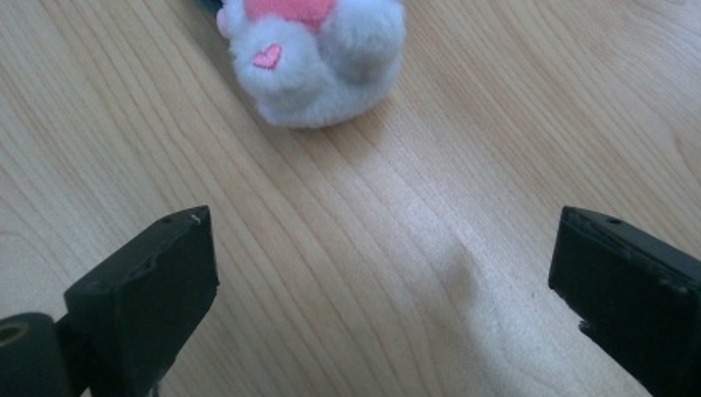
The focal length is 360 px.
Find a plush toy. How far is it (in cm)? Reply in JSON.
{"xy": [318, 47], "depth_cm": 10.1}
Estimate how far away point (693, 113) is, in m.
0.145
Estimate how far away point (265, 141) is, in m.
0.142
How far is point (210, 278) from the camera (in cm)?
8.7
